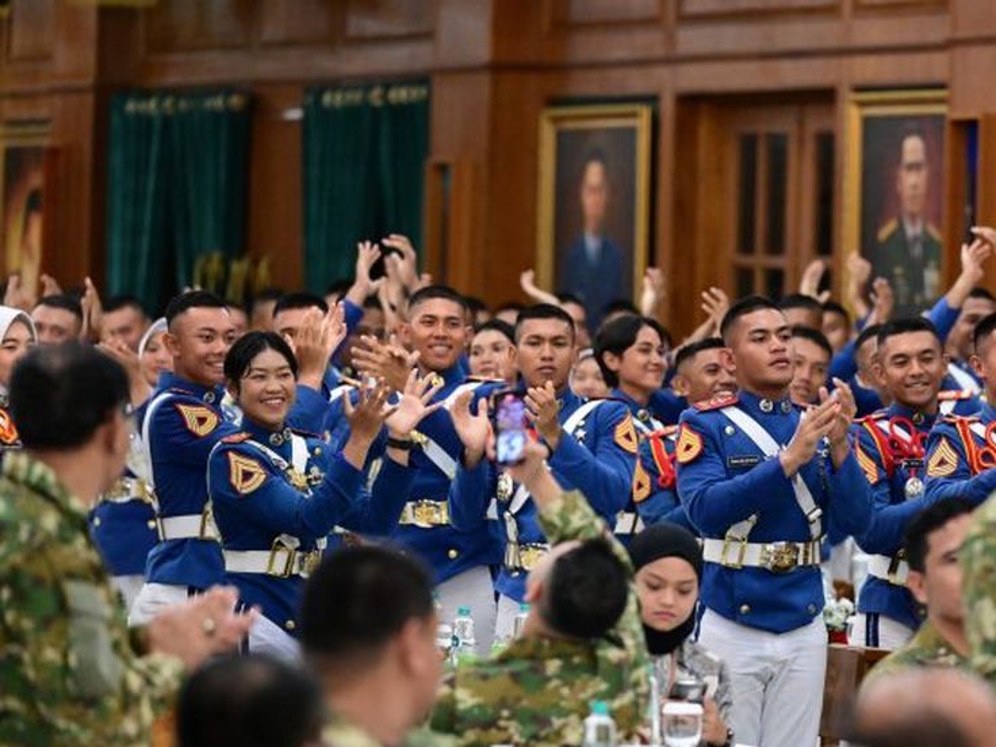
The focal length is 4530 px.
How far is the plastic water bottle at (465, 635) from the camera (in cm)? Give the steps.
Endpoints: (463, 606), (462, 662)
Actual span ~ 18.8 cm
Span in pixels = sqrt((463 - 462)**2 + (662 - 606)**2) = 56 px
Depth = focal length * actual span / span in pixels = 4530 * 18.8 / 56 = 1520.8 cm
